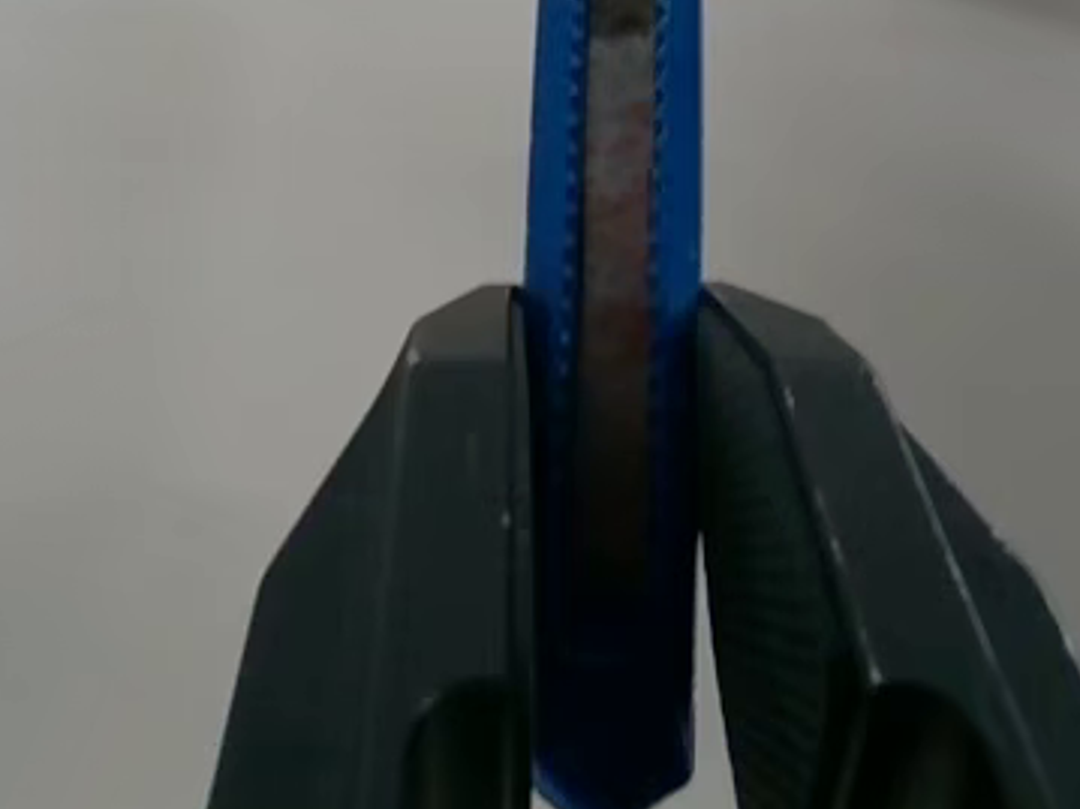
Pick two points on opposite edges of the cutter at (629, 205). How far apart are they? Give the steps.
Real size ≈ 1.4 cm
Opposite edges: (529, 203), (700, 207)
Size in the image = √((700 − 529)² + (207 − 203)²) = 171 px
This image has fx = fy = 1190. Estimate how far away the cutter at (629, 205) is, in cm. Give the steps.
Depth = focal length × real size ÷ size in the image = 1190 × 1.4 ÷ 171 = 9.7 cm
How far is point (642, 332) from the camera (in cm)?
8.8
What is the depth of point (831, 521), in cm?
6.5
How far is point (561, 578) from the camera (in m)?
0.084
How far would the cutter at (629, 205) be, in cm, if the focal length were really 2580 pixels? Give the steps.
Depth = focal length × real size ÷ size in the image = 2580 × 1.4 ÷ 171 = 21.1 cm
